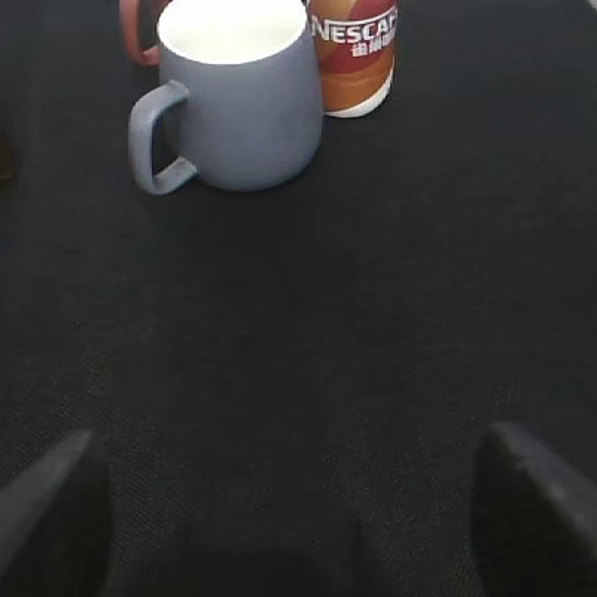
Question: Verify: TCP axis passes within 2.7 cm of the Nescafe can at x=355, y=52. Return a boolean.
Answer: False

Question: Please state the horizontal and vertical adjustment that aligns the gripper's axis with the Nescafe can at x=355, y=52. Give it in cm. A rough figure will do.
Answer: Right by 3 cm; up by 5 cm.

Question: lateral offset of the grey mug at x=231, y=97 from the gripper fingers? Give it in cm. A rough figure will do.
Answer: Left by 2 cm.

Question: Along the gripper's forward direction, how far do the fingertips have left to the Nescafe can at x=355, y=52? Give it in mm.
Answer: 254 mm.

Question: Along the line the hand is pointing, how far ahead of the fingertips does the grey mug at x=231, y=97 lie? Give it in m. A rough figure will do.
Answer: 0.20 m.

